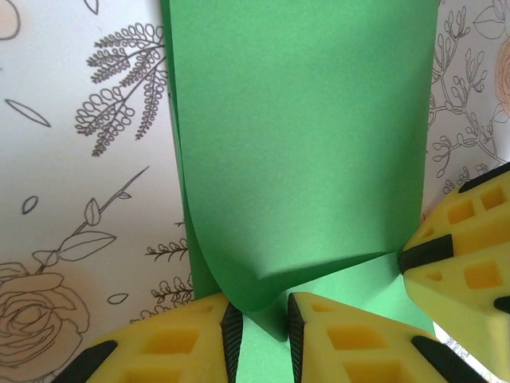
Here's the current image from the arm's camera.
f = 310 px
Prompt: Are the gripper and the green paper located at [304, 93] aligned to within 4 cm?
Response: Nope.

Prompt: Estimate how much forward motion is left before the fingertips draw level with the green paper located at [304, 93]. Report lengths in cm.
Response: About 2.8 cm.

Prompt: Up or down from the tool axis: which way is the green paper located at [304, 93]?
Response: Up.

